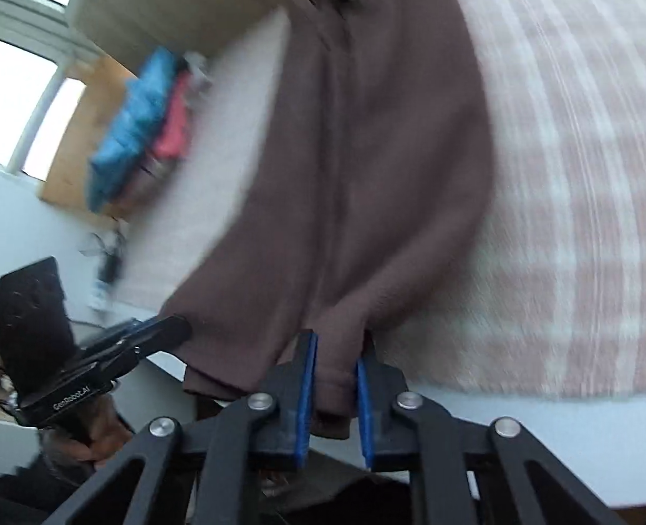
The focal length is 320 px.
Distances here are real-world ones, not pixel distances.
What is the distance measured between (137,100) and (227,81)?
0.587 ft

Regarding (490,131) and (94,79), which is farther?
(94,79)

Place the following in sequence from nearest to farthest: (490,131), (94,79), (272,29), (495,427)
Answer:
(495,427), (490,131), (272,29), (94,79)

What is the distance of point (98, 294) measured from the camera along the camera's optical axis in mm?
631

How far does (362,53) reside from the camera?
0.758 feet

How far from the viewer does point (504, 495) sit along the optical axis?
1.86 inches

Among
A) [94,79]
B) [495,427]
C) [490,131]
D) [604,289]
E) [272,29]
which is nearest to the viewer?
[495,427]

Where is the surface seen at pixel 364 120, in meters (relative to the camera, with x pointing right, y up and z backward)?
(0.030, 0.105, -0.223)

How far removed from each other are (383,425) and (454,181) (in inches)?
5.92

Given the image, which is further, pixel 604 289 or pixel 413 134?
pixel 413 134

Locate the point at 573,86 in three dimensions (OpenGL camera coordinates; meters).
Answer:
(0.164, 0.115, -0.141)

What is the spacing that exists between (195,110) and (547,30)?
57.1 cm

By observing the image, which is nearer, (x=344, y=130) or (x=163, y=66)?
(x=344, y=130)

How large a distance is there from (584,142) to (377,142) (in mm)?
141

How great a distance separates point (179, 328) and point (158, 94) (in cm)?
44.8

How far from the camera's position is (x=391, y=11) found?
22.4cm

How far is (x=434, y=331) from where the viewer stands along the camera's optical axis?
192 mm

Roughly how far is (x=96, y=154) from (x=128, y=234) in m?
0.215

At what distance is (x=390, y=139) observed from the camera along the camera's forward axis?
0.203 metres

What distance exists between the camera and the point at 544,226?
15.5 cm

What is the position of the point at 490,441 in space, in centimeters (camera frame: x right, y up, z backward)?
(4.0, -4.4, -6.3)

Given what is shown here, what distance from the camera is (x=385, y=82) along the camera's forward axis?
21.5cm

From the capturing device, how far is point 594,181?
135 mm
